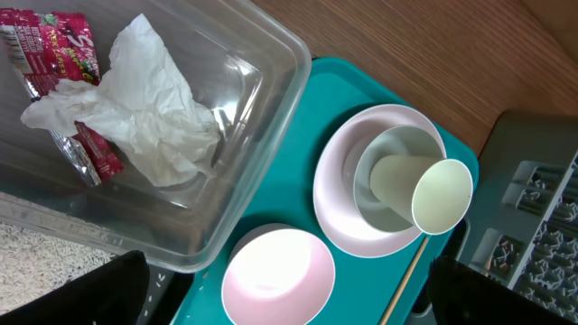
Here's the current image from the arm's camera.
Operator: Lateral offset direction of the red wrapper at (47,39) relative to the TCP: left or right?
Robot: Should be left.
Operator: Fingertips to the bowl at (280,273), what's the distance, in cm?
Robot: Around 25.9 centimetres, I'd say.
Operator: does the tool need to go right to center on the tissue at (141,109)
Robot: no
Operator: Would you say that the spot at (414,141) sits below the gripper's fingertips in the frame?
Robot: No.
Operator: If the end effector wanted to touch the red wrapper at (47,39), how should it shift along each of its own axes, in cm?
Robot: It's 17.9 centimetres left, 6.0 centimetres up and 16.2 centimetres forward.
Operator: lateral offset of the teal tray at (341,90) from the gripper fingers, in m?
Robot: For the teal tray at (341,90): 0.058 metres right.
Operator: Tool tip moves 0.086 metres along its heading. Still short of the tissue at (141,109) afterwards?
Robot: yes
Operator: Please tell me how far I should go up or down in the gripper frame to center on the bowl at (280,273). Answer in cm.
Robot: The TCP, moving up or down in the gripper's frame to center on the bowl at (280,273), needs to go 19.0 centimetres down.
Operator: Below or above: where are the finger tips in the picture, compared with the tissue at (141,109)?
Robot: The finger tips appear below the tissue at (141,109) in the picture.
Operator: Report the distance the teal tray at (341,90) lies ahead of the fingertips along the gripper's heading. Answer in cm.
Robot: 26.4 centimetres from the fingertips.
